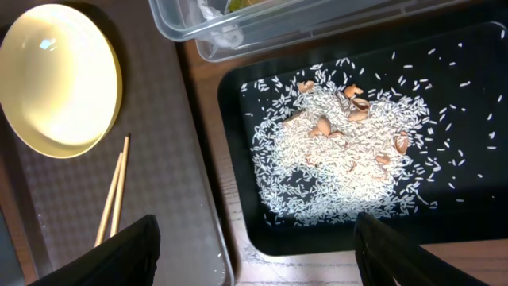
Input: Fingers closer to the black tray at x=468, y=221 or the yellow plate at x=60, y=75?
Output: the black tray
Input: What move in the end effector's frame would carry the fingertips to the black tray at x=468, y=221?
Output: right 19.8 cm; down 9.2 cm; forward 11.2 cm
